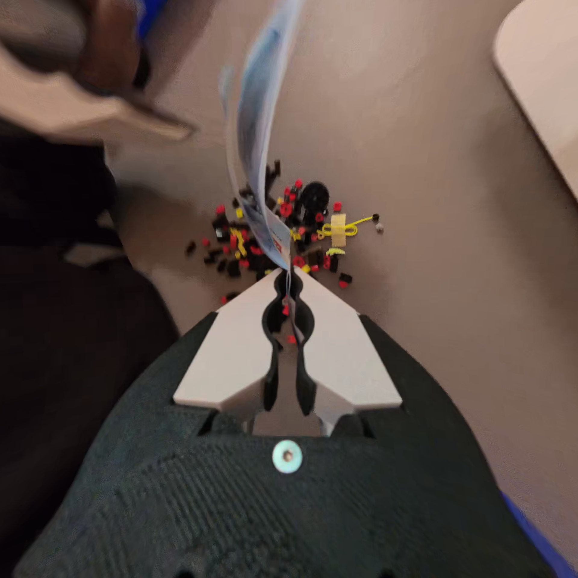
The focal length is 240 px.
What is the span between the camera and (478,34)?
203 mm

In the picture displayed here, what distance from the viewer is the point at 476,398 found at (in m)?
0.24

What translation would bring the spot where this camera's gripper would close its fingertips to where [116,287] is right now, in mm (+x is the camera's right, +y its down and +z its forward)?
(-284, 11, 248)

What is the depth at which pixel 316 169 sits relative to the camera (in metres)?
0.27

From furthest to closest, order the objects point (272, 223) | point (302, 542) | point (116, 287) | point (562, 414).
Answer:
point (116, 287) → point (562, 414) → point (272, 223) → point (302, 542)

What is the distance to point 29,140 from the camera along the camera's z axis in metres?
0.28

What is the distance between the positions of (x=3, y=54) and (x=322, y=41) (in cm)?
27.0

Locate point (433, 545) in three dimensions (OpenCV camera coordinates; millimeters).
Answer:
(23, 41, 39)

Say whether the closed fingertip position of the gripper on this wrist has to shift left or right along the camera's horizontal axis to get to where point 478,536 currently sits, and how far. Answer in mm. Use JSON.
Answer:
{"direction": "right", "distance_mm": 31}

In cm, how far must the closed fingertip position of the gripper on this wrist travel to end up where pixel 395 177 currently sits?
17.0

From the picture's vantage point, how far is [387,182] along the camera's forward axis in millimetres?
246

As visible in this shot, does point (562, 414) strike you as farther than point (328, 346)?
Yes

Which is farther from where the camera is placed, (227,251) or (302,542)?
(227,251)

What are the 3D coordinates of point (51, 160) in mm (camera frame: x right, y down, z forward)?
(-306, -166, 313)

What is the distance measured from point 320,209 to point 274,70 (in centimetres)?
18.6

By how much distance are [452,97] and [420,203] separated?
9.1 cm

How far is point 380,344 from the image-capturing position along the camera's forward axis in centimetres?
8.1

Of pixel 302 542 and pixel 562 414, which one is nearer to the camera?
pixel 302 542

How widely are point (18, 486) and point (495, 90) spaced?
23.38 inches

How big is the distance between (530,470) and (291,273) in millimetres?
305

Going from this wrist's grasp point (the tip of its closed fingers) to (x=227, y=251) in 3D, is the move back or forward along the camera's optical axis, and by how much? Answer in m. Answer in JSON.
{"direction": "forward", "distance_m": 0.179}

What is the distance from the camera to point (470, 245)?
225mm

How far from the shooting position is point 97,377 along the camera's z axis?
336 mm

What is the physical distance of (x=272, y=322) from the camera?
106 millimetres

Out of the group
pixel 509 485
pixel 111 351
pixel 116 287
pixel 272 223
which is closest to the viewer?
pixel 272 223

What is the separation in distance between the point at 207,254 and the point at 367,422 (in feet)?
1.09

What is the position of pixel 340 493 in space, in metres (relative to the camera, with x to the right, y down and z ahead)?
(0.010, 0.038, 0.045)
